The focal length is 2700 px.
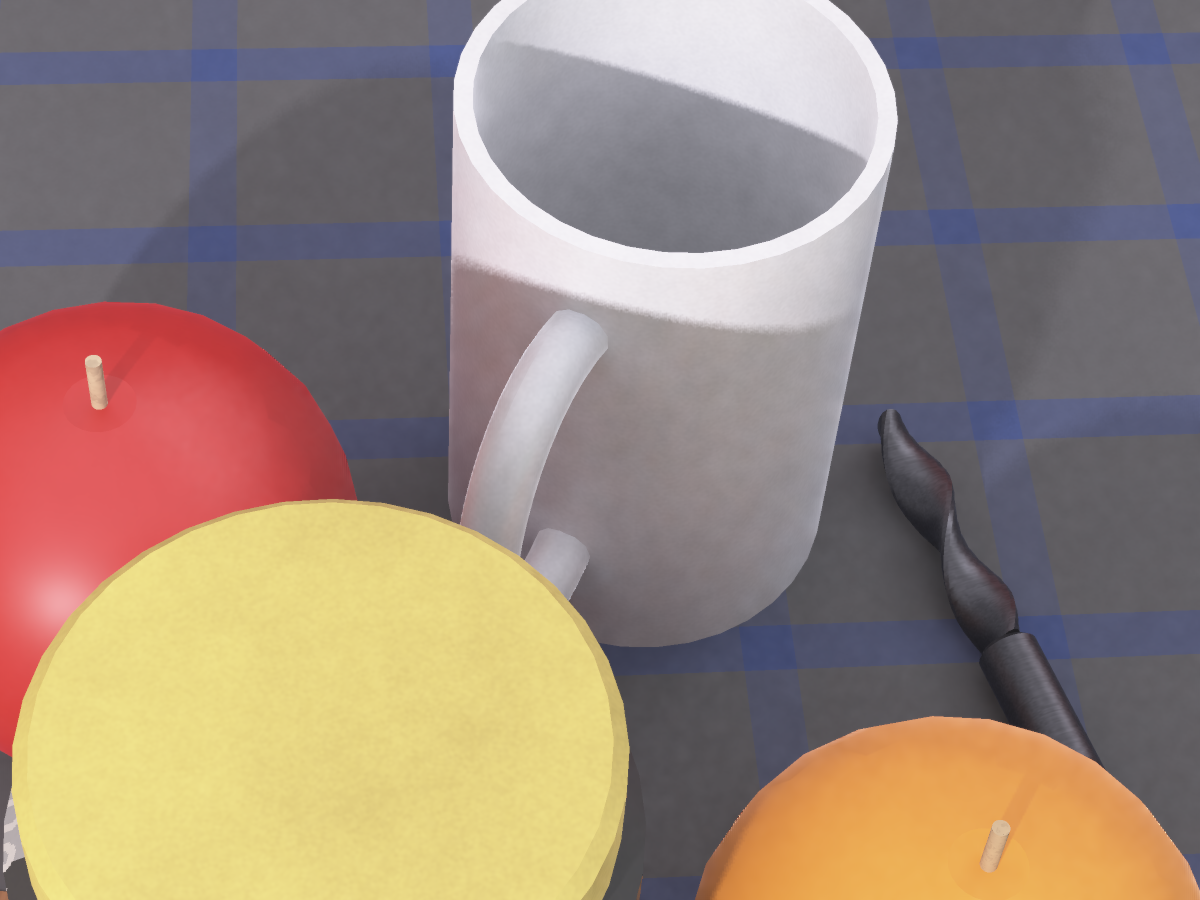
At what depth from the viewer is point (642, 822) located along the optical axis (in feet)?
1.105

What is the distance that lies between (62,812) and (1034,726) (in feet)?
0.662

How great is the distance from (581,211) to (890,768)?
5.38 inches

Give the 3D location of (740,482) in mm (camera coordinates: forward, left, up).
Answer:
(443, -23, -5)

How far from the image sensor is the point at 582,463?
438mm

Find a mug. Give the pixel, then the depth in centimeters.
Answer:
(650, 337), 40.9 centimeters

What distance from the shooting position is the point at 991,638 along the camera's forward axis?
474 mm

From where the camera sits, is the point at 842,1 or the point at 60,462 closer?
the point at 60,462

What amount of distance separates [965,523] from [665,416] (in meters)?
0.094

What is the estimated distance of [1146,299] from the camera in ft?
1.748

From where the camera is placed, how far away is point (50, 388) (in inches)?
16.34

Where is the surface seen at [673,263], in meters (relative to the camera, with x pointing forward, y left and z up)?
(0.397, -0.011, 0.027)

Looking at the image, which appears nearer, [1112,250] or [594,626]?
[594,626]

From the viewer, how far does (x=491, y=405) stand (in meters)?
0.443

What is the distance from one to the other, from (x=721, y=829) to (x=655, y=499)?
2.31 inches

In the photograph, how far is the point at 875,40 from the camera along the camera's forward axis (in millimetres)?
573

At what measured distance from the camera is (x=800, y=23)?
43.6 cm
